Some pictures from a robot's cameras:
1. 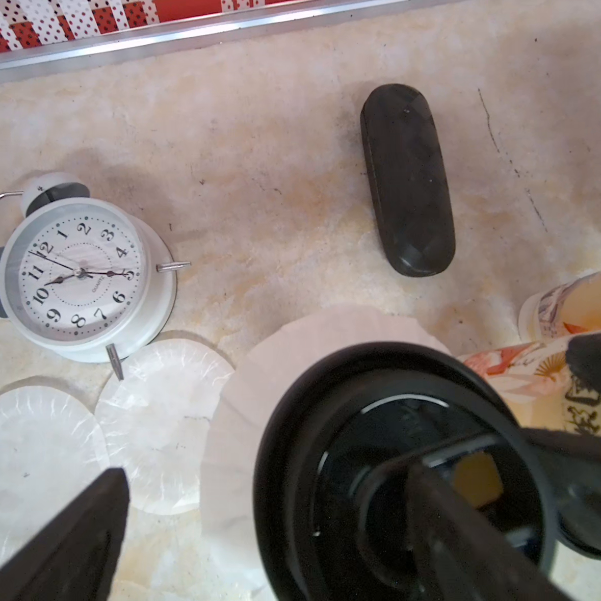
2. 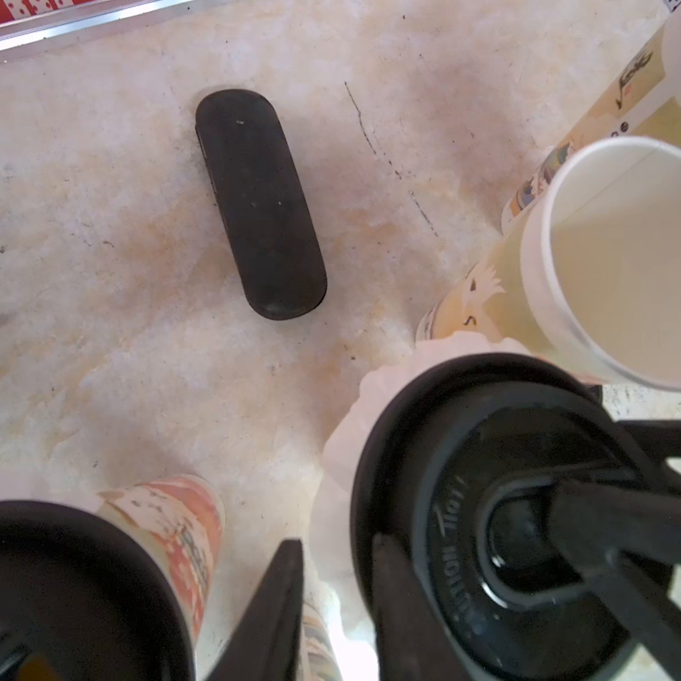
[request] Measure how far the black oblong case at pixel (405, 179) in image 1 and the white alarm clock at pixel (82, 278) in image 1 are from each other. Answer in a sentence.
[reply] Measured point to point, the black oblong case at pixel (405, 179) in image 1 and the white alarm clock at pixel (82, 278) in image 1 are 258 mm apart.
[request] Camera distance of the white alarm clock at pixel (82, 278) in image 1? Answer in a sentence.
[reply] The distance from the camera to the white alarm clock at pixel (82, 278) in image 1 is 246 mm.
